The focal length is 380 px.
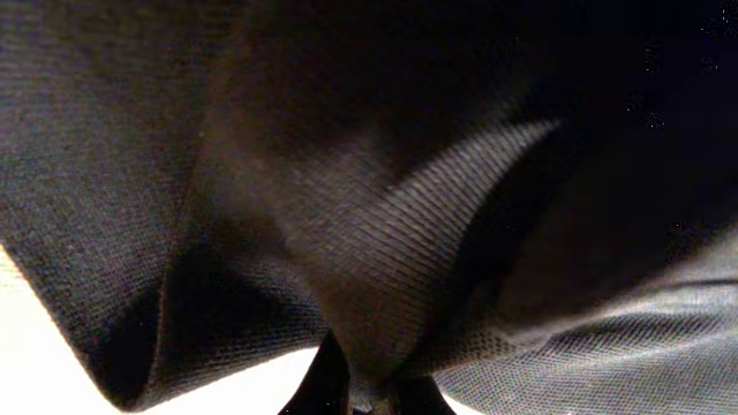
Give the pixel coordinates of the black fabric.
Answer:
(346, 173)

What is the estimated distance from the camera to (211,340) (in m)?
0.093

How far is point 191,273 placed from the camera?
0.307 feet

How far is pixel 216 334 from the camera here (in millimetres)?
94

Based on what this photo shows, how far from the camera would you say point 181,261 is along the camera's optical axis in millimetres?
94

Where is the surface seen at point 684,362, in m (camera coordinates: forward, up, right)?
(0.116, -0.048, 0.098)

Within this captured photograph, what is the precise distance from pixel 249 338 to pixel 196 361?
0.014 meters

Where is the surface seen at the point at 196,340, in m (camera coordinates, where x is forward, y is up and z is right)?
(0.093, -0.033, -0.043)

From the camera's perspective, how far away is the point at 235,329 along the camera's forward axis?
0.095 m

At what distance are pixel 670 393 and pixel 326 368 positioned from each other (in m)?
0.117

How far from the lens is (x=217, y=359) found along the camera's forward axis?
94mm

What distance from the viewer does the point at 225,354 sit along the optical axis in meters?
0.094

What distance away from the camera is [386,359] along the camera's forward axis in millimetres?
73

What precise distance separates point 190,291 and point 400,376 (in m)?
0.058
